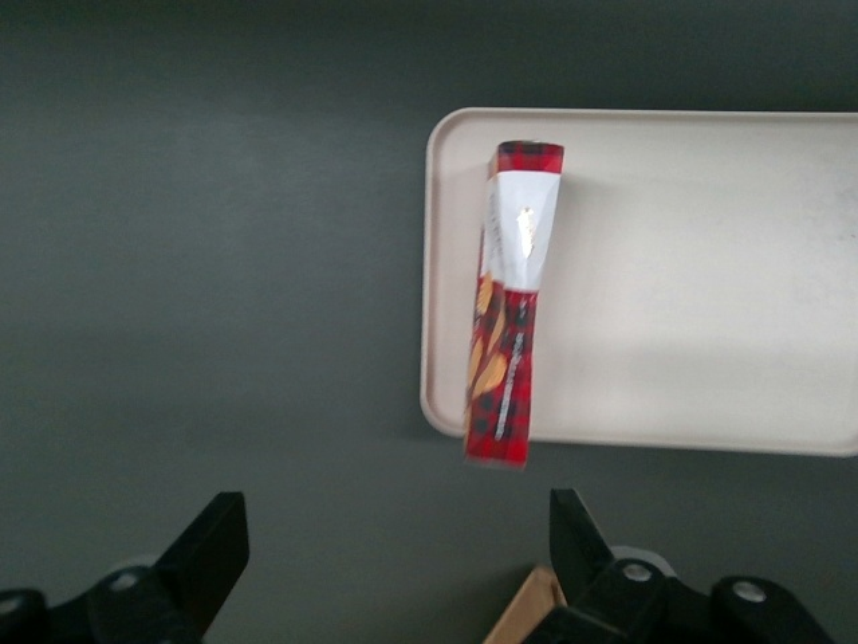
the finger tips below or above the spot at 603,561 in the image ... Above.
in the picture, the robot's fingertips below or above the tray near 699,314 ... Below.
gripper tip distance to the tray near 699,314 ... 349 millimetres.
